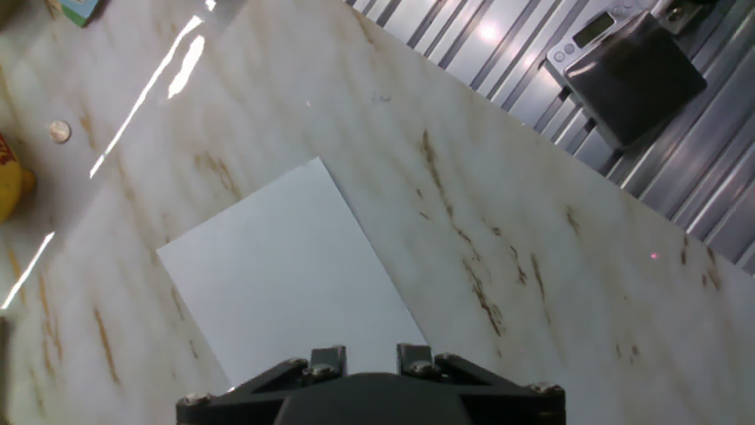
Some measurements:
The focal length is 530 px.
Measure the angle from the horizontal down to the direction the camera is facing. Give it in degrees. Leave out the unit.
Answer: 84
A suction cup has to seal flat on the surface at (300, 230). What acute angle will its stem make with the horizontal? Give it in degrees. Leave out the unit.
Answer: 89
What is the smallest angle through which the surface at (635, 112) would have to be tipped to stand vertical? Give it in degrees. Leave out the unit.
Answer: 87
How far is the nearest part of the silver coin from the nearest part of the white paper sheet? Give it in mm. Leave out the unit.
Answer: 161
